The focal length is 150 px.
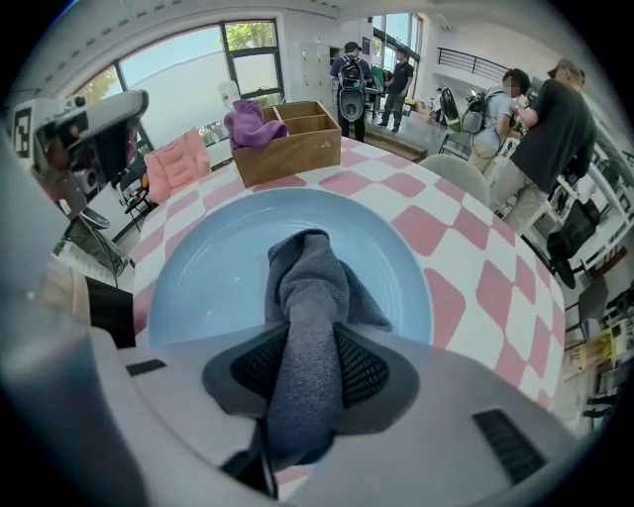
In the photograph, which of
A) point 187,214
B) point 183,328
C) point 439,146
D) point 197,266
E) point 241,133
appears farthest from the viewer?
point 439,146

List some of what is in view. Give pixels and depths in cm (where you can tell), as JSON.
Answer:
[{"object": "blue plate", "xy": [197, 273], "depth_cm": 14.1}, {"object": "grey cloth", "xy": [305, 281]}]

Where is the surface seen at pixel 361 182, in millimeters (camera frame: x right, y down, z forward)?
(81, -116, 239)

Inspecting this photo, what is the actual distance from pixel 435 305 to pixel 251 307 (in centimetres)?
17.9

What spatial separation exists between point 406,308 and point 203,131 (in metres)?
3.484

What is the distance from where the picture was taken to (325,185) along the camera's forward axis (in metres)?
0.238

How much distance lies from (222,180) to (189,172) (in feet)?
4.998

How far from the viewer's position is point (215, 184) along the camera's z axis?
0.280 m

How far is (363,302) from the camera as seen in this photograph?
11.3cm

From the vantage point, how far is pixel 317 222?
0.173m

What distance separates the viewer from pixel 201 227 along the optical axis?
0.154 meters

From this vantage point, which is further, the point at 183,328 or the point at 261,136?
the point at 261,136

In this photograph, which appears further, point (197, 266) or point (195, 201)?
point (195, 201)

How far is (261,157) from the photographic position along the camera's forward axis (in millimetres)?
220

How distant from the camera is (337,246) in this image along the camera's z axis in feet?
0.515

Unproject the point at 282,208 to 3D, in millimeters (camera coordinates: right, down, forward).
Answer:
(-39, -51, 181)

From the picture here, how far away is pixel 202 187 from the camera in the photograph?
28.1 centimetres

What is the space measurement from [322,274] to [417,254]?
0.395 feet
